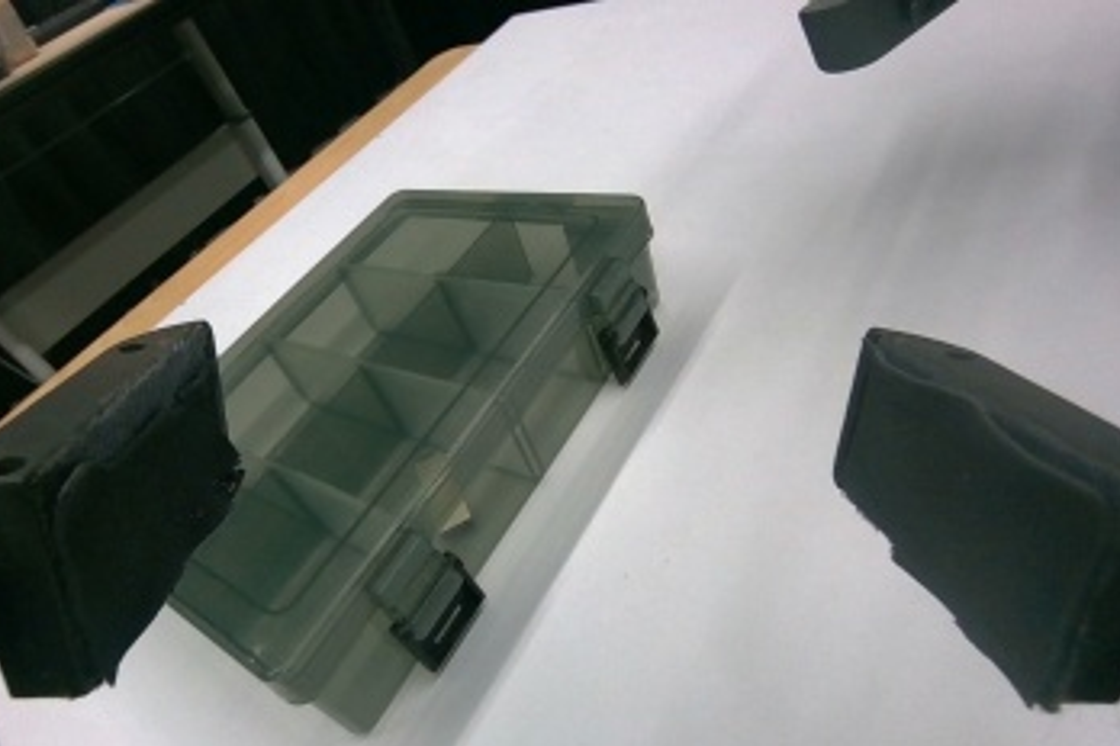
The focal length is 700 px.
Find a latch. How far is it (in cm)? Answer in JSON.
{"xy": [423, 586], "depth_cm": 18.6}
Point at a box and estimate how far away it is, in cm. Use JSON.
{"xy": [413, 377], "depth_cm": 23.2}
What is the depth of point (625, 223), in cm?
24.5
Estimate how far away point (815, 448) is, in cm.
21.0
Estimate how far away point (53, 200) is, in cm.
171.6
